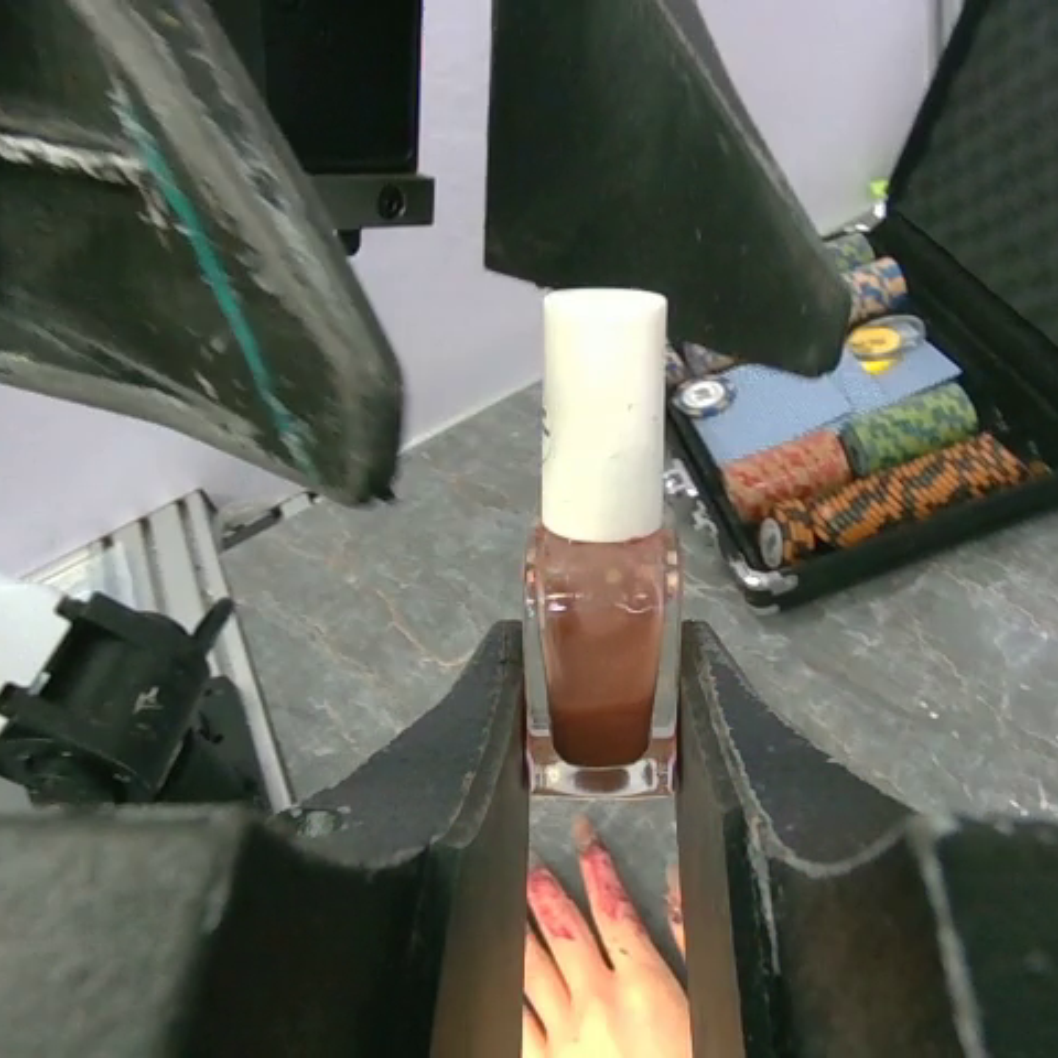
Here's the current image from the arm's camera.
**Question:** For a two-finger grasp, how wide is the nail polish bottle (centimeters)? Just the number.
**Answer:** 1.9

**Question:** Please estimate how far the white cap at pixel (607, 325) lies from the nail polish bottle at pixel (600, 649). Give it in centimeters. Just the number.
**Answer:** 3.9

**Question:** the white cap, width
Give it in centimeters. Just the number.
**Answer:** 1.5

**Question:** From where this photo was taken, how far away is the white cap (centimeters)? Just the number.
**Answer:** 11.2

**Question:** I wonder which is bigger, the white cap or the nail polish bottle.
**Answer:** nail polish bottle

